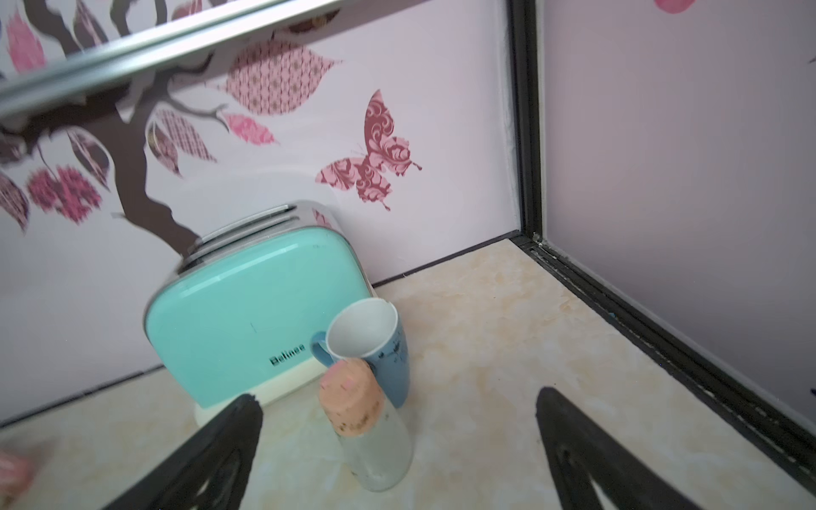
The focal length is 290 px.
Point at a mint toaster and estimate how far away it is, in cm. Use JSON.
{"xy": [264, 280], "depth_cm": 33.5}
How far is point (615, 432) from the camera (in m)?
0.256
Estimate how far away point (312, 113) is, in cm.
46.2
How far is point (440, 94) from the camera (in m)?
0.490
